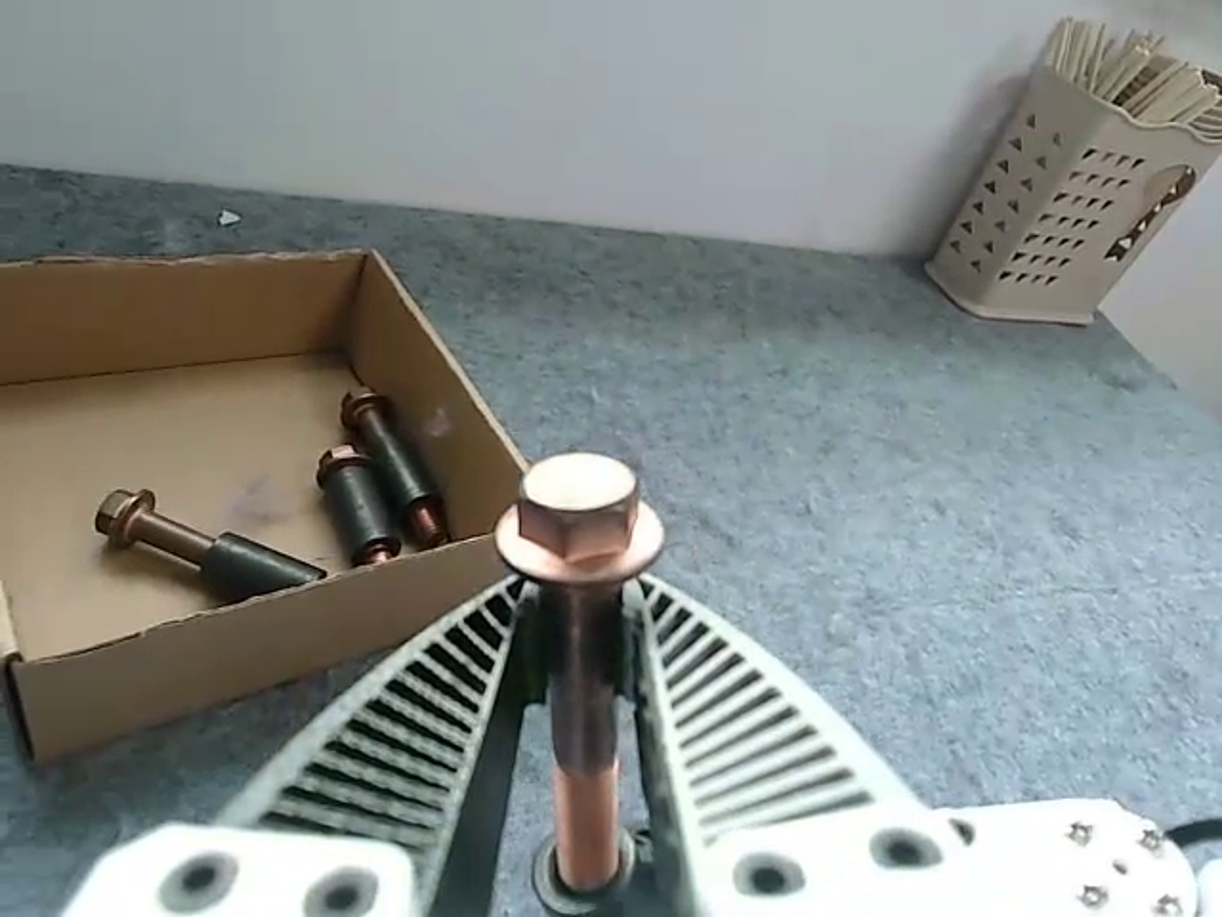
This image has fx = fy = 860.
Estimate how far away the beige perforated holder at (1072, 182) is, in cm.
56.8
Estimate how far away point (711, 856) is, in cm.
7.5
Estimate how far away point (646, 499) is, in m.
0.375
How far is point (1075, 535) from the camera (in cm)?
46.3
